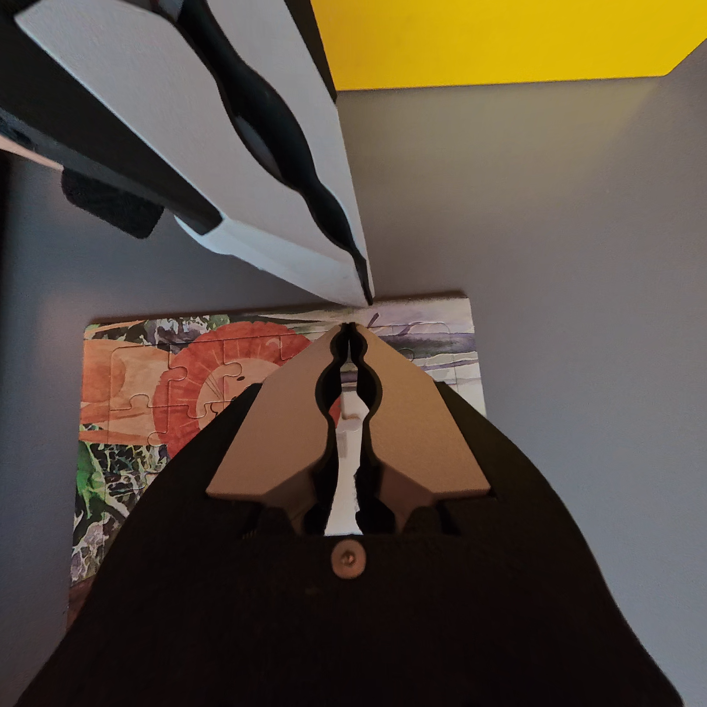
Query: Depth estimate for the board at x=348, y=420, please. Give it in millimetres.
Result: 157 mm
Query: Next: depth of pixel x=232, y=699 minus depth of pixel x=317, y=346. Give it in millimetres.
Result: -78 mm
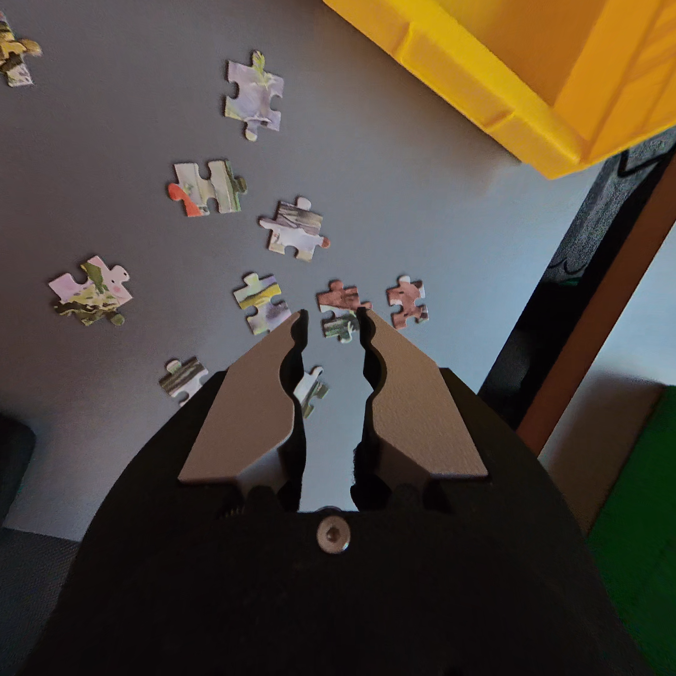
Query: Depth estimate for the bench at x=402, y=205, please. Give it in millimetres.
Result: 215 mm
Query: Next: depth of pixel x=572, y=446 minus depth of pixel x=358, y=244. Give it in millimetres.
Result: 60 mm
